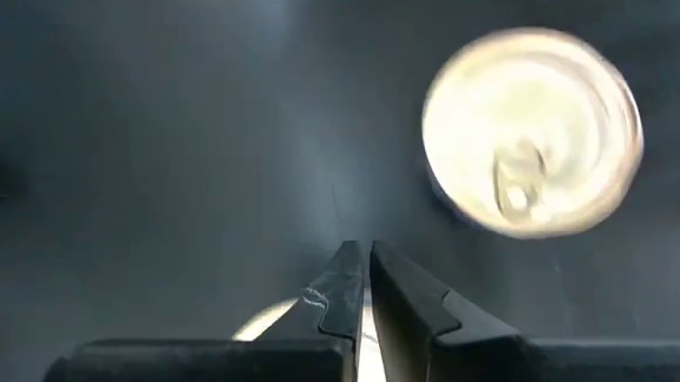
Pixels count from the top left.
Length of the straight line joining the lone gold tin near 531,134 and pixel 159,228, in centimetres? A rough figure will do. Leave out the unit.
21
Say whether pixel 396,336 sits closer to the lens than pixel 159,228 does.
Yes
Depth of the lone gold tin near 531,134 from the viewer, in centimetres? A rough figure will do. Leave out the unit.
17
